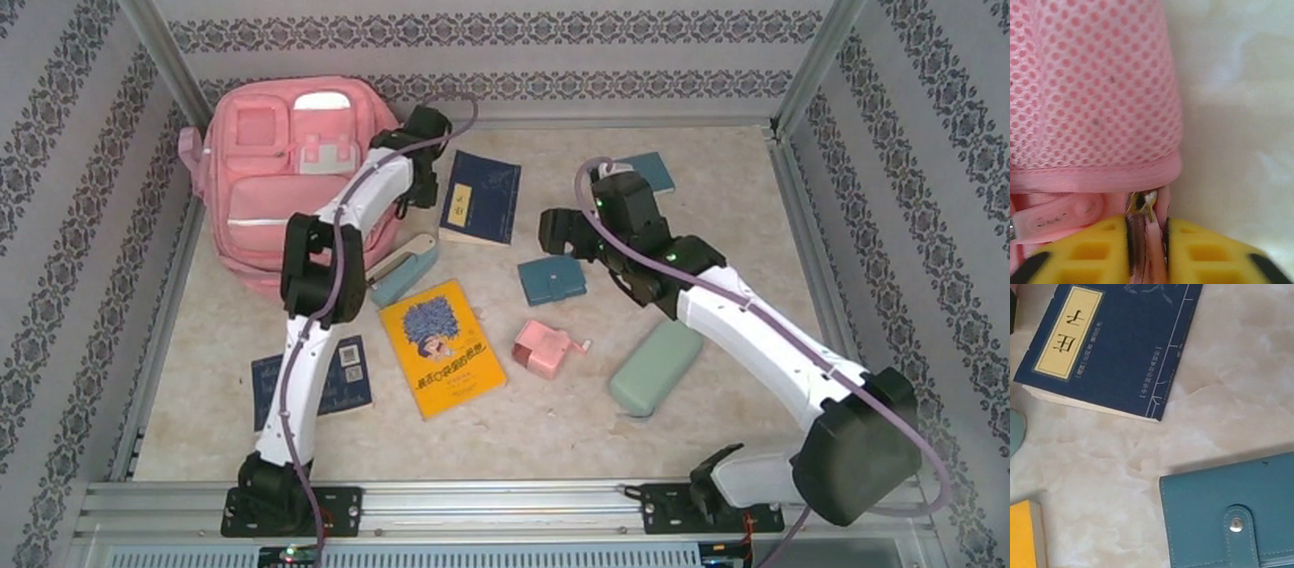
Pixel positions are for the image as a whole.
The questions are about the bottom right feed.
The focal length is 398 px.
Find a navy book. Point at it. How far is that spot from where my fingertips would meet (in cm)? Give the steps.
Where the fingertips would meet: pixel (1196, 541), depth ≈ 9.3 cm
Navy book: pixel (1119, 332), depth ≈ 35.8 cm
Forward = object depth − fingertip depth = 35.8 − 9.3 = 26.5 cm
Right of the fingertips ≈ -6.8 cm
Down from the fingertips ≈ -8.9 cm
Straight-line distance = √(forward² + right² + down²) = √(26.5² + (-6.8)² + (-8.9)²) = 28.8 cm
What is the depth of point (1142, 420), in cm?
34.0
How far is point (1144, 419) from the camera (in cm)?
33.7
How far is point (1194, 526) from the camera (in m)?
0.278
